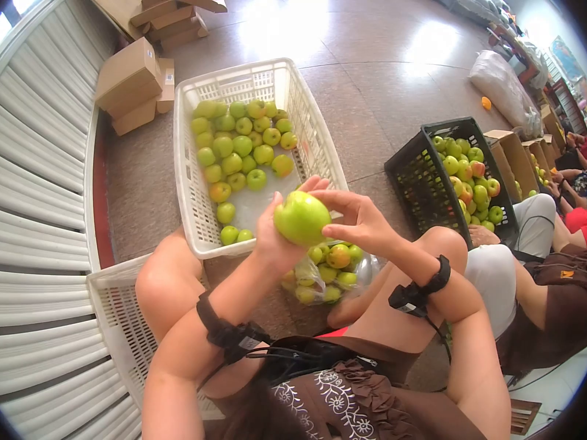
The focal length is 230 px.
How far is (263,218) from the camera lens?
0.965ft

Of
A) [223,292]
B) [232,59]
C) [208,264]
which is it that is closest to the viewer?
[223,292]

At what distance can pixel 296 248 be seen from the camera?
302 millimetres

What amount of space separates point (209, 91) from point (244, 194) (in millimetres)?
374

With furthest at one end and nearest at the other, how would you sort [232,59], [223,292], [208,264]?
[232,59] → [208,264] → [223,292]

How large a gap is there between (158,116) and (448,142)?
1.159 meters

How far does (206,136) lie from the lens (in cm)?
63.7

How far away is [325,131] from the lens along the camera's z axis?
1.685ft

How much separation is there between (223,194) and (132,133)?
60.1cm

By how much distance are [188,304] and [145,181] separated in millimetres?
714

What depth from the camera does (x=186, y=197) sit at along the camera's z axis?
47.7 cm

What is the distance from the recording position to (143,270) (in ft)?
0.911

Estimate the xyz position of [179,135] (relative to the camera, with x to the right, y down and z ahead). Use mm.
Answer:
(-294, -218, 501)

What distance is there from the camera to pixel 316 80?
2.840 ft

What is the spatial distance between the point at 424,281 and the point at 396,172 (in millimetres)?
599

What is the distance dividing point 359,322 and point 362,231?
28.8 cm

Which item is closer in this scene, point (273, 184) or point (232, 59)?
point (273, 184)

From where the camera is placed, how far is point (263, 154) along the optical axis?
0.728m

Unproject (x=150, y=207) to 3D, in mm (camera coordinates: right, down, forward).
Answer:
(-547, -45, 741)

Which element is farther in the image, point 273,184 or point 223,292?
point 273,184

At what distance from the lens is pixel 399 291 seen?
0.301 meters

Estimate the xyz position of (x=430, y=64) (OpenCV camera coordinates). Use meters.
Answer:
(0.940, -1.026, 1.025)

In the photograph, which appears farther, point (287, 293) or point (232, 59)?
point (232, 59)
